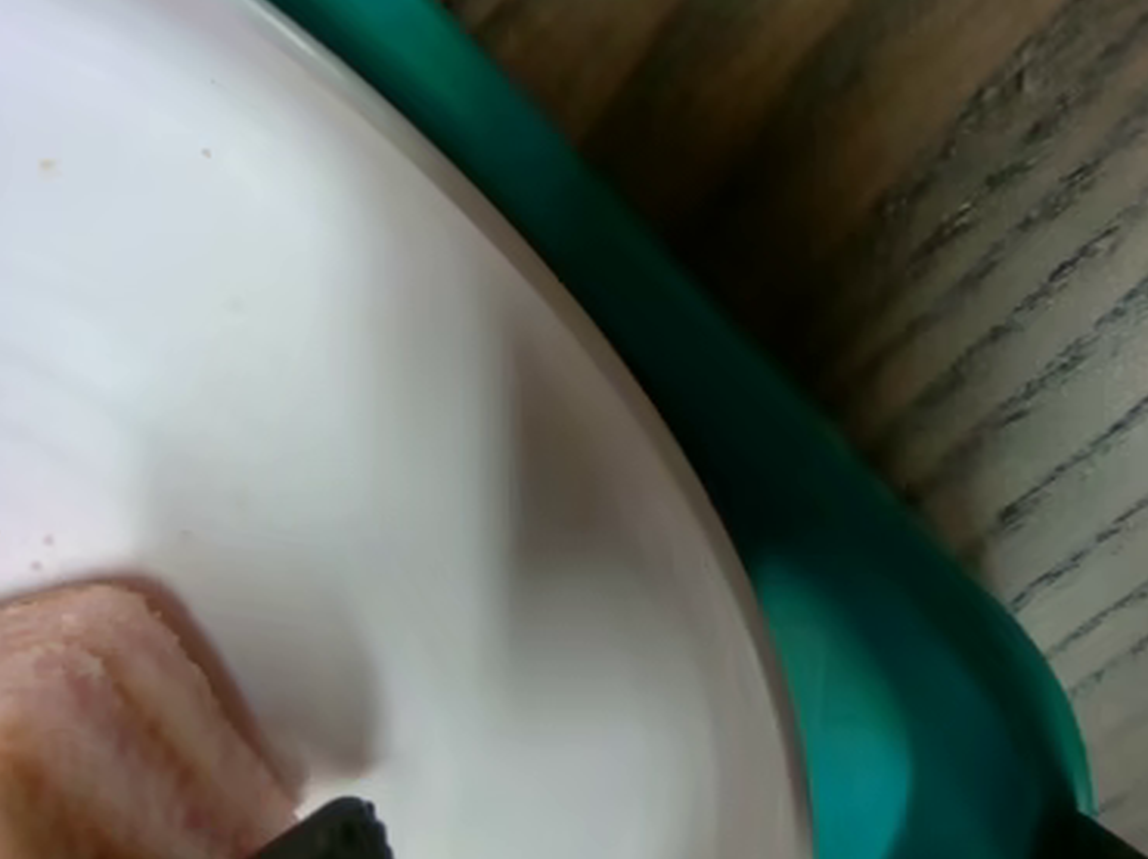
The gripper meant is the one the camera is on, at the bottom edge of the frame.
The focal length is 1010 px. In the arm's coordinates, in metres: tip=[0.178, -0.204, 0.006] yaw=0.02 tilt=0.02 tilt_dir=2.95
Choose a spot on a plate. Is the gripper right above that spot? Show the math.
Plate: at (144, 333)
Going straight down, the gripper lands at: (702, 805)
Error right in the image ≈ -0.048 m
Error up in the image ≈ 0.047 m
Image right, in the arm's axes = (cos(yaw), sin(yaw)) = (cos(0.02), sin(0.02)) = (1.000, 0.020)
Image up, in the arm's axes = (-sin(yaw), cos(yaw)) = (-0.020, 1.000)
Move = error right × image right + error up × image up = -0.048 × (1.000, 0.020) + 0.047 × (-0.020, 1.000) = (-0.049, 0.046) m
New position = tip + move = (0.178, -0.204) + (-0.049, 0.046) = (0.129, -0.158) m
Distance to move = √((-0.049)² + 0.046²) = 0.067 m
Lined up (within 0.02 m)? 0.067 ≥ 0.02, so no
